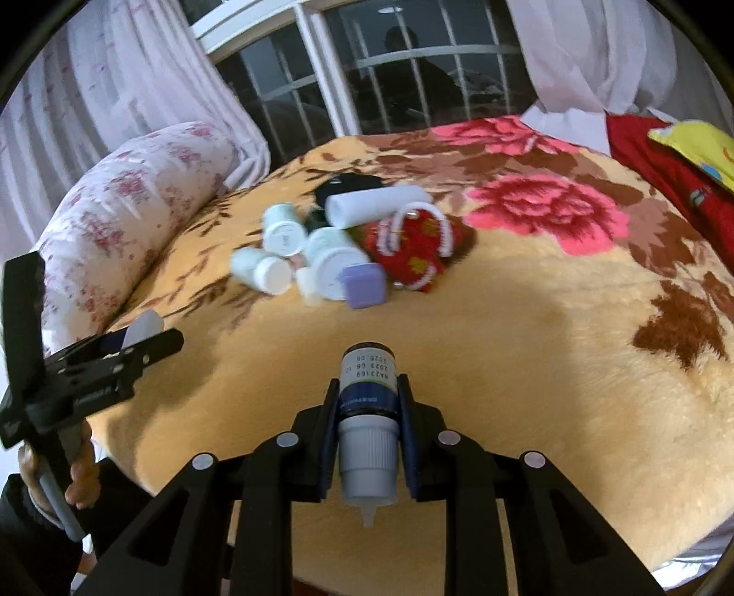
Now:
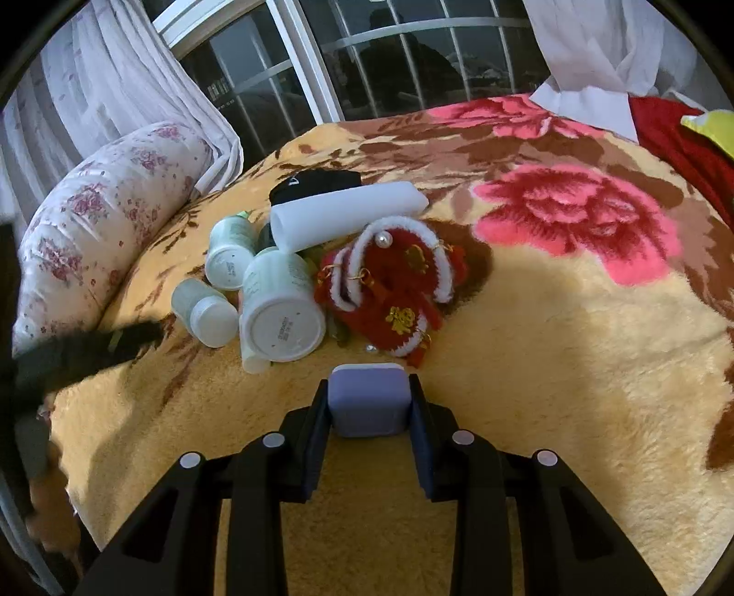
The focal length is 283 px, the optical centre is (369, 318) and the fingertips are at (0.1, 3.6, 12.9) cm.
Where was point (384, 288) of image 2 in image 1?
[409, 243]
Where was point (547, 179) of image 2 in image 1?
[523, 186]
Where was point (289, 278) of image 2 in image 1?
[345, 241]
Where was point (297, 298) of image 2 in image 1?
[353, 251]
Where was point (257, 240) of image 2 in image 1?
[305, 223]
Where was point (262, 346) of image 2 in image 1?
[324, 283]
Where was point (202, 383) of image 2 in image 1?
[266, 318]
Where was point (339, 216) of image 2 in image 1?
[375, 204]
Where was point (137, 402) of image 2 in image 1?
[200, 336]
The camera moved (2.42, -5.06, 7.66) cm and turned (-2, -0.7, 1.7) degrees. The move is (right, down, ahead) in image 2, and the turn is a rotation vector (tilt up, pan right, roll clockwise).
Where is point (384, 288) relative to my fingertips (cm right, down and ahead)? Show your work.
In image 1: (409, 243)
Lens distortion: small
With the camera's turn undone = (409, 243) rotated by (2, 0.7, -1.7) degrees = (411, 231)
Parallax in y = 231 - 288 = -57 px
Pixels from centre = 231 - 318 = -87 px
Depth = (focal length × move down - pixels from centre × move ahead) / parallax = (283 × (-5.06) - (-87) × 7.66) / (-57) = (-1431.98 - (-666.42)) / (-57) = -765.56 / (-57) = 13.4 cm
Right of the camera = (x - centre x) × depth / focal length = (384 - 369) × 13.4 / 283 = 0.7 cm
Down from the camera = (y - centre y) × depth / focal length = (288 - 318) × 13.4 / 283 = -1.4 cm
From the fingertips = (right, down, depth) - fingertips = (0.7, -1.4, 13.4) - (0.1, 3.6, 12.9) = (0.6, -5.0, 0.5) cm
Is that point where the fingertips would close? no
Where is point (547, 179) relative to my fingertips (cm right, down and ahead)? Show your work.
In image 1: (523, 186)
Lens distortion: too large to triangulate
Estimated depth ≈ 20.3 cm
Right of the camera ≈ 16.8 cm
Down from the camera ≈ -13.0 cm
From the fingertips = (right, down, depth) - fingertips = (16.8, -13.0, 20.3) - (0.1, 3.6, 12.9) = (16.7, -16.6, 7.4) cm
Is that point where the fingertips would close? no
